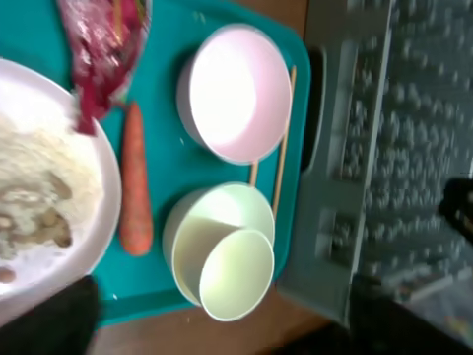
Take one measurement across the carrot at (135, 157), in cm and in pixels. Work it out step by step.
True size ≈ 12.7 cm
Edge pixels: (135, 104), (135, 255)
Size in pixels = 255 − 104 = 151 px
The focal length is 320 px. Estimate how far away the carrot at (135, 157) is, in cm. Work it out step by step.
Depth = focal length × true size ÷ size in pixels = 320 × 12.7 ÷ 151 = 26.9 cm
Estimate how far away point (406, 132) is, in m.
0.541
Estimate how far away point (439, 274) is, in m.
0.545
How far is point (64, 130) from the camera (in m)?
0.237
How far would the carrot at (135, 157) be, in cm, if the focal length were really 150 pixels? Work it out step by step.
Depth = focal length × true size ÷ size in pixels = 150 × 12.7 ÷ 151 = 12.6 cm
